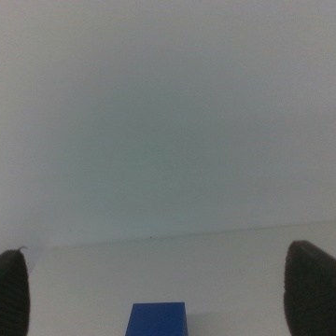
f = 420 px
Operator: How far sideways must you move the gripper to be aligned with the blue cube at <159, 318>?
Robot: Right by 1.1 centimeters.
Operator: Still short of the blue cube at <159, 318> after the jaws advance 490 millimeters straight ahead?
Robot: No.
